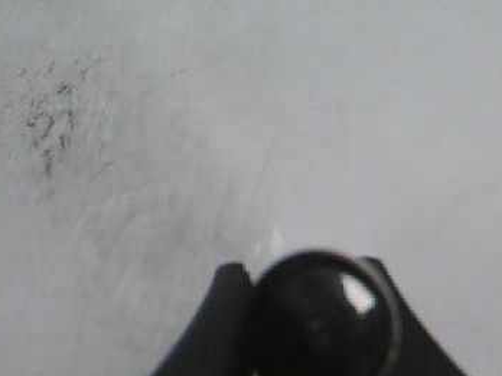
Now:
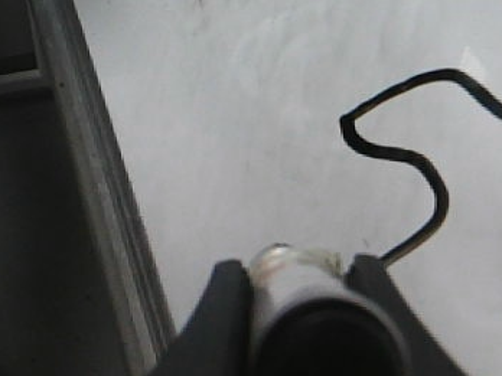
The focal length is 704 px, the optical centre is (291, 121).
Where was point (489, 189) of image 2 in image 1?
hidden
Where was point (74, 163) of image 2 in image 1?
out of view
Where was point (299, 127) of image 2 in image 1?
[134, 299]
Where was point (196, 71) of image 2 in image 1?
[36, 239]
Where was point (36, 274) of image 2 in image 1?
out of view
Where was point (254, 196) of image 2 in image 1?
[83, 366]
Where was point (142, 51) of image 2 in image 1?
out of view
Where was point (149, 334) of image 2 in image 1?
out of view
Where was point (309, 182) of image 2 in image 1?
[139, 353]
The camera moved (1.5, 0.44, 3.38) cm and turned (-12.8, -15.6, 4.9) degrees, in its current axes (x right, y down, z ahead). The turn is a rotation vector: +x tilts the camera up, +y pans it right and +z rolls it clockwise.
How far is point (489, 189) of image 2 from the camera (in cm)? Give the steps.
In image 1: hidden, so can't triangulate
Depth by eye ≈ 18.8 cm
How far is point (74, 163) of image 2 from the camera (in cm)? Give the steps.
In image 1: out of view, so can't triangulate
Depth by eye ≈ 26.0 cm
